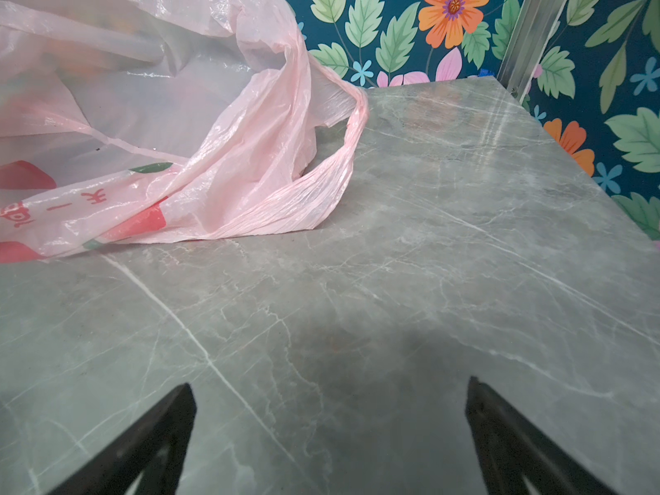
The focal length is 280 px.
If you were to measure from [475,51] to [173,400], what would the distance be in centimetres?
46.6

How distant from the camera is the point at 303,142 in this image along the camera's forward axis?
0.734ft

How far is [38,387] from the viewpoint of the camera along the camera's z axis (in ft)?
0.567

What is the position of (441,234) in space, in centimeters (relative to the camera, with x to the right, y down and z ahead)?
(8.7, -1.0, 21.8)

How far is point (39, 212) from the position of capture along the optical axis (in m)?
0.165

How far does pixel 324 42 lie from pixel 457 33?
169 millimetres

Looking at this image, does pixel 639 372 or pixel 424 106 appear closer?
pixel 639 372

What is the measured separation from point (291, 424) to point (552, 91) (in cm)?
45.1

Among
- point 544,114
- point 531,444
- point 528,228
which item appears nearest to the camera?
point 531,444

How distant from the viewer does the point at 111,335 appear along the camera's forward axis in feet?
0.621

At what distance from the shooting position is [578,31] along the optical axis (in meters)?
0.308

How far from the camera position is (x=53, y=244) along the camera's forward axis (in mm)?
180

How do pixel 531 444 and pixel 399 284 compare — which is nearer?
pixel 531 444

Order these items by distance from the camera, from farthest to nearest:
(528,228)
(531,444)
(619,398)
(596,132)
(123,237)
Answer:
1. (596,132)
2. (528,228)
3. (123,237)
4. (619,398)
5. (531,444)

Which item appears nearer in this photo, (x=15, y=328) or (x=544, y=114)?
(x=15, y=328)

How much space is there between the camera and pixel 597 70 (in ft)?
0.975

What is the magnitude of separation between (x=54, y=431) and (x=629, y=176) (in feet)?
1.643

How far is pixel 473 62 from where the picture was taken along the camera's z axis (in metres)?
0.371

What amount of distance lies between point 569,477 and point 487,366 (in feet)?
0.378

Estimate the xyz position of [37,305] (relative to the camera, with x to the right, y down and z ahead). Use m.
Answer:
(-0.221, 0.041, 0.208)

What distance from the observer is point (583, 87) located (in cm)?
31.2

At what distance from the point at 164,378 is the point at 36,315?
4.77 inches

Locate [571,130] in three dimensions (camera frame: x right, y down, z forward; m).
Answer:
(0.286, -0.131, 0.326)
